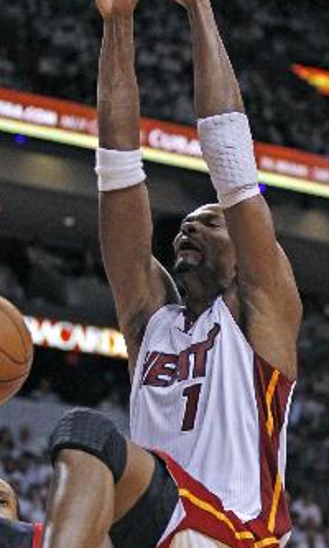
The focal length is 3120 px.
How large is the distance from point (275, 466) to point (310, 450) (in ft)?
95.5

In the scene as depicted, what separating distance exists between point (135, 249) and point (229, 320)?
2.40 feet

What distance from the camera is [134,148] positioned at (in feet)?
33.8

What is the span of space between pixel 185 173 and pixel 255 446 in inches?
1093

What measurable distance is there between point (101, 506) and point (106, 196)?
2520 millimetres

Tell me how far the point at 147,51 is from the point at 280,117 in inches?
73.7

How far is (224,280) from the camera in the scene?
32.2ft

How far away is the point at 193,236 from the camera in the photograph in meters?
9.88

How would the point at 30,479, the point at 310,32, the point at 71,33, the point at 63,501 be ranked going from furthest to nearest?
the point at 310,32, the point at 71,33, the point at 30,479, the point at 63,501

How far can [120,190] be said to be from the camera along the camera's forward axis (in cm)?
1022

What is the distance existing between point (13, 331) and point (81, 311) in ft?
102

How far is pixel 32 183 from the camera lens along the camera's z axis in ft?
118

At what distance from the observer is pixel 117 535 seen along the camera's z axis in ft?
27.9

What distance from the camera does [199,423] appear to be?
9146 millimetres

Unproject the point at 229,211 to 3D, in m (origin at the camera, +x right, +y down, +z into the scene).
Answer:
(0.20, -0.19, 9.43)

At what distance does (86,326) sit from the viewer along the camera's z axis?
40.2m

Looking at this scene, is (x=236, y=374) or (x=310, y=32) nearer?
(x=236, y=374)

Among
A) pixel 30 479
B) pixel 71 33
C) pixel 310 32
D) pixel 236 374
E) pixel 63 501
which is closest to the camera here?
pixel 63 501

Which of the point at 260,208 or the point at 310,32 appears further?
the point at 310,32

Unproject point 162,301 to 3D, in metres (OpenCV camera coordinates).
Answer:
(-0.01, 0.09, 10.16)

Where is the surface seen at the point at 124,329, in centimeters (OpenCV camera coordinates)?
(-13, 18, 1005)

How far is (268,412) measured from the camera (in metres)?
9.35
